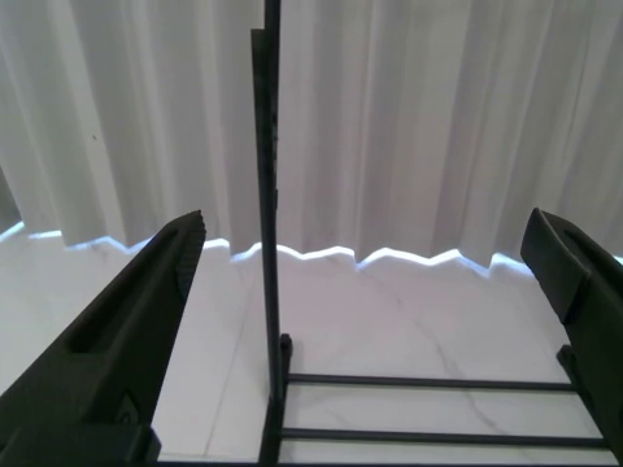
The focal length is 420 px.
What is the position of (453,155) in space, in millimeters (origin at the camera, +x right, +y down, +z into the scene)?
(434, -240, 1267)

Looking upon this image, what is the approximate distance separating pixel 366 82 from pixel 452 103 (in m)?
0.248

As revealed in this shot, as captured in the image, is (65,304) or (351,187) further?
(351,187)

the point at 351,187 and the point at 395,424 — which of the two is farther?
the point at 351,187

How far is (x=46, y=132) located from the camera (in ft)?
4.173

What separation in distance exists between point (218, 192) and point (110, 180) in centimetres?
32.8

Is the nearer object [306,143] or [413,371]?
[413,371]

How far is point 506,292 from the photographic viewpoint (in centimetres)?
125.3

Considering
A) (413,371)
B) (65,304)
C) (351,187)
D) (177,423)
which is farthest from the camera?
(351,187)

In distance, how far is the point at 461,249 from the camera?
4.718ft

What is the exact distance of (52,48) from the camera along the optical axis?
3.876 feet

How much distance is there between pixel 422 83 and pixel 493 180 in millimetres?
377

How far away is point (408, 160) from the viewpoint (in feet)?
4.253

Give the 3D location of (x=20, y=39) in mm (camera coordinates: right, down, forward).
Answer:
(-779, -520, 1156)

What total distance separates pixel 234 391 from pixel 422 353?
1.513 ft

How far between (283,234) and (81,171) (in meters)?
0.665

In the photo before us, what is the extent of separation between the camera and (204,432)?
84.3cm

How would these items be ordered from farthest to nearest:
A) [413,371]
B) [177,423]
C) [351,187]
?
[351,187], [413,371], [177,423]

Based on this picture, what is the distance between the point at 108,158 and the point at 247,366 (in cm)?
76.9

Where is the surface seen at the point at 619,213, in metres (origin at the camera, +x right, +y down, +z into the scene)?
(1.026, -0.067, 1.346)

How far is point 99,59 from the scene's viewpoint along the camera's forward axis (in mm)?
1176

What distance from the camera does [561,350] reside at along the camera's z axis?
3.383ft

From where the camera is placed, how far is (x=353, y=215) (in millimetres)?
1387
